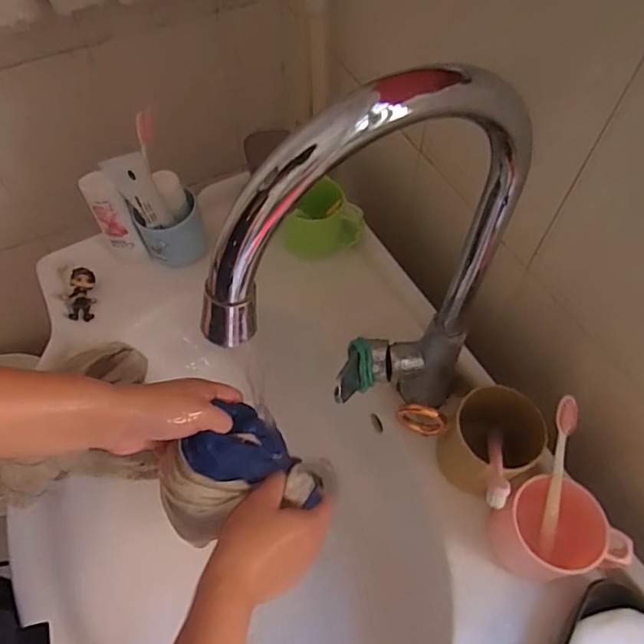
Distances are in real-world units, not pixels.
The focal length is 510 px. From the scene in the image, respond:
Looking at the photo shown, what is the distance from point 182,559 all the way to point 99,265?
37.8 cm

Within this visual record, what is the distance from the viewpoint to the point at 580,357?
503 millimetres

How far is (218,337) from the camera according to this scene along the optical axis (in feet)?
0.93

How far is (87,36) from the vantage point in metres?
0.70

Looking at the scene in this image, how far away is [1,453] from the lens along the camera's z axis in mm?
363

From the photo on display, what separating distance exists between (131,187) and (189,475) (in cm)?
33.2

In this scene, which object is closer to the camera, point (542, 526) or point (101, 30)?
point (542, 526)

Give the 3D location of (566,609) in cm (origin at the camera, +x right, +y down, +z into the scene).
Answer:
(21.4, 25.2, 44.9)

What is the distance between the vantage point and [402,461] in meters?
0.64

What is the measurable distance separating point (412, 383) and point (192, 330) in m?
0.28

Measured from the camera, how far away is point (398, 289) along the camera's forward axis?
62.8 centimetres

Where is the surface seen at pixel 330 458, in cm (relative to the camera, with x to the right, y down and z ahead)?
(1.2, 18.1, 67.8)

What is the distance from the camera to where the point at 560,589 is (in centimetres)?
46.0

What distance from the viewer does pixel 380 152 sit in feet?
2.09

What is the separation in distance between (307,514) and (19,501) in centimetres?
28.4

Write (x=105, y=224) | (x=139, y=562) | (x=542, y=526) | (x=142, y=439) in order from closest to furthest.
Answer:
(x=142, y=439)
(x=542, y=526)
(x=139, y=562)
(x=105, y=224)

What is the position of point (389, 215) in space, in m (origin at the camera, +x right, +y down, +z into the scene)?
(0.096, -0.151, 0.723)

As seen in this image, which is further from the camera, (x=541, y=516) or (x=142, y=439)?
(x=541, y=516)

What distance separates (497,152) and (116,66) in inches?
27.08

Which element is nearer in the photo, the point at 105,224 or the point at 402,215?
the point at 105,224

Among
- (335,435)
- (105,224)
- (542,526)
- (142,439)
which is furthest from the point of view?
(335,435)

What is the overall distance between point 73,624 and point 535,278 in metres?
0.55

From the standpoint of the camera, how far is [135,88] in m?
0.81
